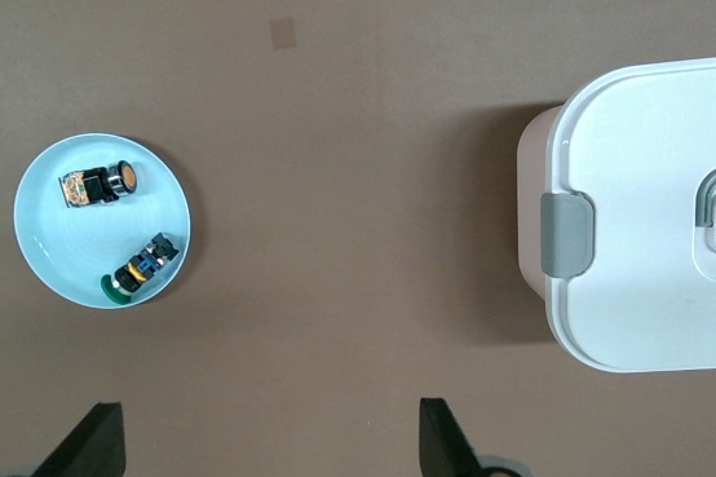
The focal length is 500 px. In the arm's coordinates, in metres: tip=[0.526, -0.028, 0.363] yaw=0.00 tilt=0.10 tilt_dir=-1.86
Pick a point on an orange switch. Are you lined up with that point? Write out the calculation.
Orange switch: at (98, 184)
Spot straight below the gripper: (306, 214)
Error right in the image ≈ -0.205 m
Error up in the image ≈ 0.039 m
Image right, in the arm's axes = (cos(yaw), sin(yaw)) = (cos(0.00), sin(0.00)) = (1.000, 0.000)
Image up, in the arm's axes = (-sin(yaw), cos(yaw)) = (0.000, 1.000)
Move = error right × image right + error up × image up = -0.205 × (1.000, 0.000) + 0.039 × (0.000, 1.000) = (-0.205, 0.039) m
Goal = tip + move = (0.526, -0.028) + (-0.205, 0.039) = (0.321, 0.011) m
Distance to move = √((-0.205)² + 0.039²) = 0.209 m
Lined up (within 0.02 m)? 0.209 ≥ 0.02, so no
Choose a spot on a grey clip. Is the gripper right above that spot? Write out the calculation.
Grey clip: at (570, 234)
Spot straight below the gripper: (306, 214)
Error right in the image ≈ 0.202 m
Error up in the image ≈ 0.008 m (measured parallel to the ground, though from here the point appears below the landing spot)
Image right, in the arm's axes = (cos(yaw), sin(yaw)) = (cos(0.00), sin(0.00)) = (1.000, 0.000)
Image up, in the arm's axes = (-sin(yaw), cos(yaw)) = (0.000, 1.000)
Move = error right × image right + error up × image up = 0.202 × (1.000, 0.000) + 0.008 × (0.000, 1.000) = (0.202, 0.008) m
Goal = tip + move = (0.526, -0.028) + (0.202, 0.008) = (0.728, -0.020) m
Distance to move = √(0.202² + 0.008²) = 0.202 m
Lined up (within 0.02 m)? 0.202 ≥ 0.02, so no
